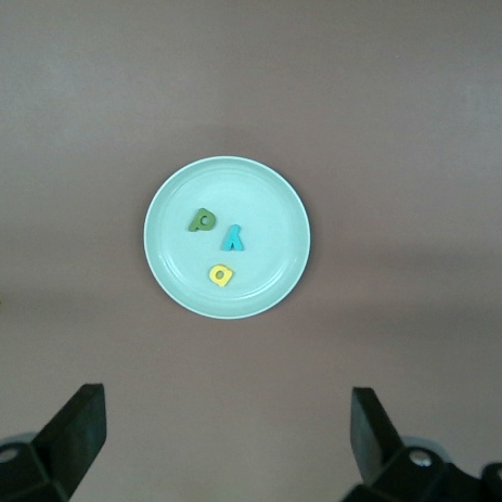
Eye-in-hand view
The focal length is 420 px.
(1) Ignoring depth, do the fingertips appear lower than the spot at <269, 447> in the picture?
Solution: no
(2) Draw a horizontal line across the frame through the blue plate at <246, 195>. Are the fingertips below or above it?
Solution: below
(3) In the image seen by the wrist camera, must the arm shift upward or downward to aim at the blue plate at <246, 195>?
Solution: up
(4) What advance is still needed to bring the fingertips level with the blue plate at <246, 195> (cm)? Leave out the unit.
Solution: 36
